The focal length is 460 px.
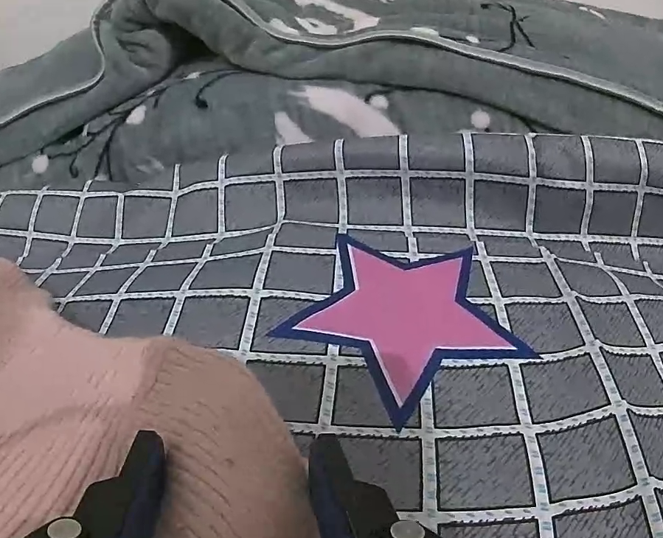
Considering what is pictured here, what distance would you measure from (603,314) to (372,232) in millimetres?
147

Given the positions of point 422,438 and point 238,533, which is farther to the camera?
point 422,438

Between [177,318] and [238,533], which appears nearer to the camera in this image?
[238,533]

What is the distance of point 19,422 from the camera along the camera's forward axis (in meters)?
0.12

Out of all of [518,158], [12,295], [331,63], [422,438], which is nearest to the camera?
[422,438]

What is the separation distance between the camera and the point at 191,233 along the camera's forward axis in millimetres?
313

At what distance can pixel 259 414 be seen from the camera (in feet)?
0.42

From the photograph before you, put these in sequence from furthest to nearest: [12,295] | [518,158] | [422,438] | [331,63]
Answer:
[331,63] > [518,158] > [12,295] > [422,438]

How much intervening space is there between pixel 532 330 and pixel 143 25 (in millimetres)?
369

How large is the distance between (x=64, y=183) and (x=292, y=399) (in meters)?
0.28

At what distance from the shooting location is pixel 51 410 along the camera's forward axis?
0.13 meters

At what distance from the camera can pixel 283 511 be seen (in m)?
0.11

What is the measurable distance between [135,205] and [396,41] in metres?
0.24

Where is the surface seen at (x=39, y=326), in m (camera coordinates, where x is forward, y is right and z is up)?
(0.176, -0.133, -0.024)

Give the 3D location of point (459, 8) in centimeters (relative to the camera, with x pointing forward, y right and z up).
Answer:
(37.7, 13.4, 25.1)

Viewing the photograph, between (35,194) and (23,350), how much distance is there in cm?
22.5

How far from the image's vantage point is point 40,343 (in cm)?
16.6

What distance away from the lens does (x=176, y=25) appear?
33.4 centimetres

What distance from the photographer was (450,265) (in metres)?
0.26

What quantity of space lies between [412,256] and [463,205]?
60 millimetres

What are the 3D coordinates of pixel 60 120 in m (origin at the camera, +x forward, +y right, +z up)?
(0.346, -0.237, 0.145)

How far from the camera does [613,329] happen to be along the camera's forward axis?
20.2cm

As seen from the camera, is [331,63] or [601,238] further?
[331,63]
